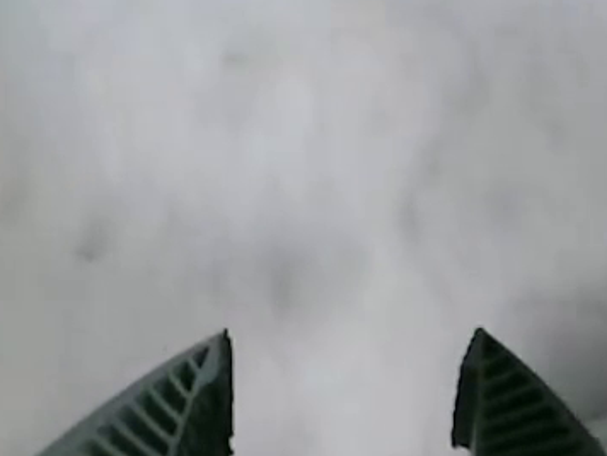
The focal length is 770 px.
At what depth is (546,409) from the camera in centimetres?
10.7

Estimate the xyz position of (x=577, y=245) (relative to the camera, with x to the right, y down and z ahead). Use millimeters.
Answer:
(51, 3, 148)

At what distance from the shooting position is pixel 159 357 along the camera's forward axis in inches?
5.97

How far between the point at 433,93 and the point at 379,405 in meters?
0.060

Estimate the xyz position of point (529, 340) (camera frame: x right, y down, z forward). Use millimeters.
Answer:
(42, 21, 148)

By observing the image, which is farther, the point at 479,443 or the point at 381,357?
the point at 381,357

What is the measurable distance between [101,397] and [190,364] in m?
0.045

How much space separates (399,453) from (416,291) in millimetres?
31

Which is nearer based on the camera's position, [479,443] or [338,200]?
[479,443]

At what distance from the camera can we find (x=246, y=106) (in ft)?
0.496

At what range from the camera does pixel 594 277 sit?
147 millimetres

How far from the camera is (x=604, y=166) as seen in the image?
0.484ft

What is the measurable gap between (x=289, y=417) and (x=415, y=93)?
6.7 centimetres

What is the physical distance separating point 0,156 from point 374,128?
0.075 metres

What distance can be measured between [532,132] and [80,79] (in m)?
0.089

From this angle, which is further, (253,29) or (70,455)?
(253,29)

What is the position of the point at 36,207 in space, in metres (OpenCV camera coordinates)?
(-0.054, -0.004, 0.153)

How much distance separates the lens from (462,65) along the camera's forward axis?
5.86 inches

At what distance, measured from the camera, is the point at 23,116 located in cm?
15.4

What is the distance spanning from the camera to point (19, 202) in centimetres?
15.3

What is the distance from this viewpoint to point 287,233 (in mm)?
150
